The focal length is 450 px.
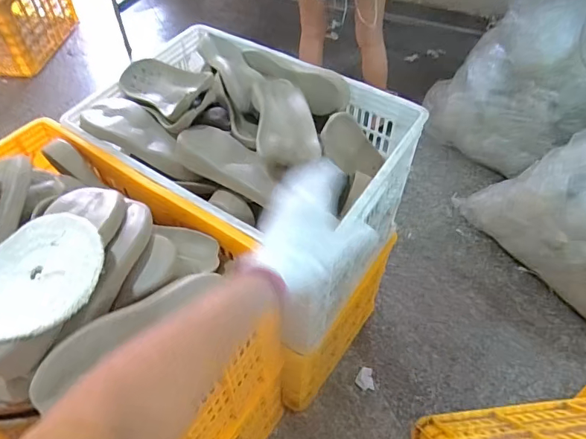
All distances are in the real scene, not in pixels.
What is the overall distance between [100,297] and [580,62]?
1.781 m

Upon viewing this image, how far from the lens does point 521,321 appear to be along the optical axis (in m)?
1.576

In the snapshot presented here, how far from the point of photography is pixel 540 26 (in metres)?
1.727

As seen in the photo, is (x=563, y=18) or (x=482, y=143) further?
(x=482, y=143)

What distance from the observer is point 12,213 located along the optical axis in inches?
26.46

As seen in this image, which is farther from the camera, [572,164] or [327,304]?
[572,164]

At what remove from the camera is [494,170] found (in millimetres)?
1997

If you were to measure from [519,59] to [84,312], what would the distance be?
6.066 feet

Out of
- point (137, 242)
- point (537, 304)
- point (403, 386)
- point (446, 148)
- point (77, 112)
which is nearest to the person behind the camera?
point (137, 242)

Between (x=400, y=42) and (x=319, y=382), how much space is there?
6.650ft

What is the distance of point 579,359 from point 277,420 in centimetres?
100.1

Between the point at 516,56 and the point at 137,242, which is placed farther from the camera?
the point at 516,56

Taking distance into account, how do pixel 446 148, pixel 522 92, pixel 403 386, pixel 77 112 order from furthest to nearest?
pixel 446 148 → pixel 522 92 → pixel 403 386 → pixel 77 112

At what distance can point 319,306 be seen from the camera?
93.8 centimetres

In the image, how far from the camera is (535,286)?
1.641 m

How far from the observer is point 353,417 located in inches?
53.73

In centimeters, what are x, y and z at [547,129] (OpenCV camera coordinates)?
(99.7, -35.5, 181.2)

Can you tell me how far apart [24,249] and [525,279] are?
1.605m

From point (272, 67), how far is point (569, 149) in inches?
41.41

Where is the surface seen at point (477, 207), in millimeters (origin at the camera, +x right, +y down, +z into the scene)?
(699, -44, 1744)

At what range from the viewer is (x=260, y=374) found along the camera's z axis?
3.162 feet

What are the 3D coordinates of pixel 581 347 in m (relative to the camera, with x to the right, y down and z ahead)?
(0.956, 0.424, 1.540)

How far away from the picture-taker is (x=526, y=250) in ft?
5.356
